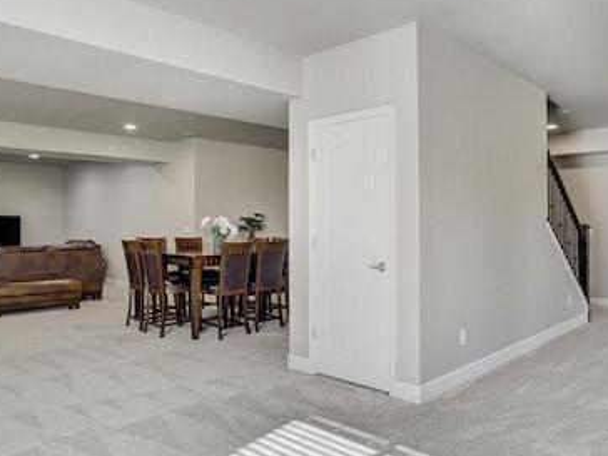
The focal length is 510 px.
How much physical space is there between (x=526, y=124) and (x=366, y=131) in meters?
2.07

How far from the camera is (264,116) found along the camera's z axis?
17.1 feet

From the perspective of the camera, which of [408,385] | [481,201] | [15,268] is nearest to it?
[408,385]

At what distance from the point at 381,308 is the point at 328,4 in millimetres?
2166

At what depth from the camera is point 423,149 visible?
3.66 meters

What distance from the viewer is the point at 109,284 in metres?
10.8

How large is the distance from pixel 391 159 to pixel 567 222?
4118 mm

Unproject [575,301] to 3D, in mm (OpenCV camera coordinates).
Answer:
(3269, 881, 5990)

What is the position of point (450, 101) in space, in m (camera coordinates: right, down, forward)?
(1.15, -0.99, 3.94)

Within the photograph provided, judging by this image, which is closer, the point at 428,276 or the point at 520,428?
the point at 520,428

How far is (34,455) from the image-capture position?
2899 mm

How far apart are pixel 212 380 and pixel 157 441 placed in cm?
117

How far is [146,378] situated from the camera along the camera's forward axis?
14.0ft

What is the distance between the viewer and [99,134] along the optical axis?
858 cm

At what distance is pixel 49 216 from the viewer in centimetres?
1226

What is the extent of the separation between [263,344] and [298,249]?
1.37 metres

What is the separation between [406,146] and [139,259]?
3877 mm

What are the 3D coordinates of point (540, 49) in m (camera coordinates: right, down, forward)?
(1.96, -1.48, 4.12)

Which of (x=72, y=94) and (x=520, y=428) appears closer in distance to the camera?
(x=520, y=428)

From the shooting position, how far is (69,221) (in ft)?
40.3

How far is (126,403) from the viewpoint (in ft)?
12.1

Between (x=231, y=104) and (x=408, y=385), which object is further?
(x=231, y=104)

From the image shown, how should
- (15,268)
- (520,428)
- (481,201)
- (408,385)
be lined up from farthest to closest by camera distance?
(15,268)
(481,201)
(408,385)
(520,428)
